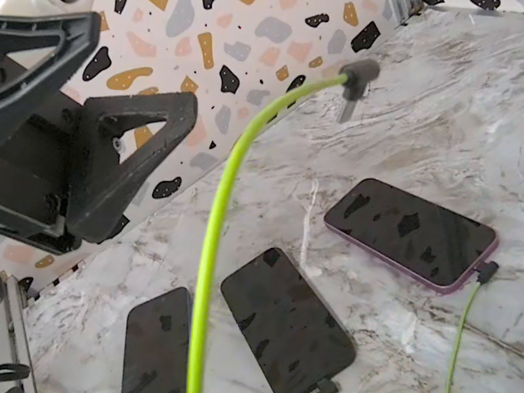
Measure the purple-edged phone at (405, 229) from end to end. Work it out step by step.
Actual span ≈ 13.9 cm
Endpoints: (342, 198), (477, 265)
Span in pixels = sqrt((477 - 342)^2 + (265 - 198)^2) = 151 px
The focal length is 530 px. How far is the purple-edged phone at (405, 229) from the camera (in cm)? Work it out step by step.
Depth = focal length * actual span / span in pixels = 530 * 13.9 / 151 = 48.8 cm
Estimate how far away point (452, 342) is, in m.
0.38
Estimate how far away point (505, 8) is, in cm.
72.9
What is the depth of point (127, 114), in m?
0.25
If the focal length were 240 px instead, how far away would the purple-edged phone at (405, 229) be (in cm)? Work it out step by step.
Depth = focal length * actual span / span in pixels = 240 * 13.9 / 151 = 22.1 cm
